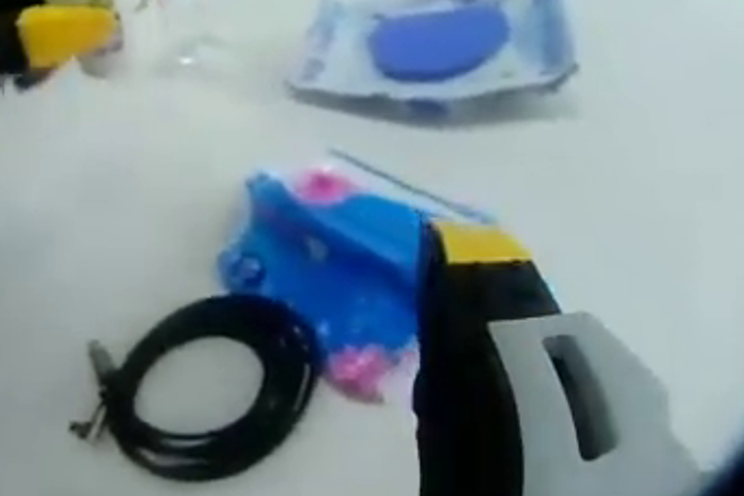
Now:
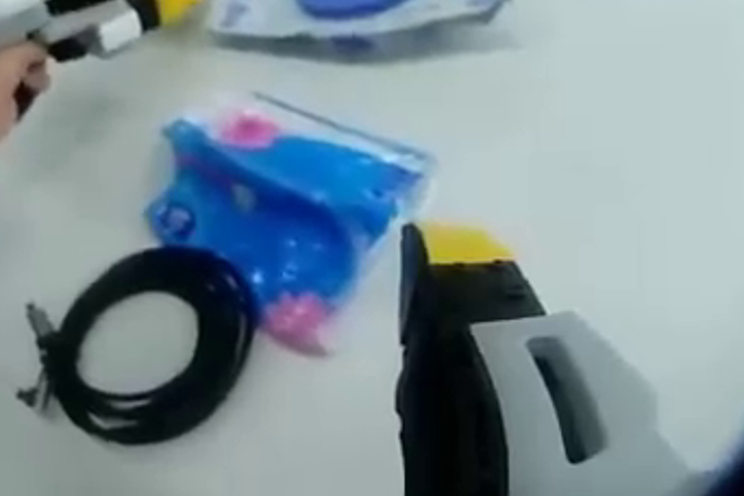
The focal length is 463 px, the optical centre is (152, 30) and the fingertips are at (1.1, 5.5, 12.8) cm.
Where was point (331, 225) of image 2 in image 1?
[400, 282]
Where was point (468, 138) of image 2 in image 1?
[538, 205]
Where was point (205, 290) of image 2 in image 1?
[271, 338]
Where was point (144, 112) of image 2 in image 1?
[219, 161]
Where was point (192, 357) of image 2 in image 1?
[253, 402]
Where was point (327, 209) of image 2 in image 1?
[397, 267]
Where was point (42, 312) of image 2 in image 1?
[104, 350]
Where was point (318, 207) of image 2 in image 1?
[389, 265]
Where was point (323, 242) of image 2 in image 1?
[391, 298]
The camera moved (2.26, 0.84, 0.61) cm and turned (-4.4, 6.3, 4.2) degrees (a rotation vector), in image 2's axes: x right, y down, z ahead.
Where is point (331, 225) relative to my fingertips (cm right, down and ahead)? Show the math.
In image 1: (400, 282)
Lens distortion: too large to triangulate
Depth by eye ≈ 17.4 cm
Right of the camera ≈ 7.6 cm
Down from the camera ≈ 8.3 cm
Offset = (right, down, depth) - fingertips = (7.6, 8.3, 17.4) - (1.1, 5.5, 12.8) = (6.5, 2.8, 4.6) cm
Between the fingers? no
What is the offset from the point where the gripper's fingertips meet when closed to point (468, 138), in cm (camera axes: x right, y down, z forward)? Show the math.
In image 1: (538, 205)
Lens distortion: too large to triangulate
Depth by eye ≈ 18.5 cm
Right of the camera ≈ 15.6 cm
Down from the camera ≈ 5.3 cm
Offset = (right, down, depth) - fingertips = (15.6, 5.3, 18.5) - (1.1, 5.5, 12.8) = (14.5, -0.2, 5.7) cm
Between the fingers? no
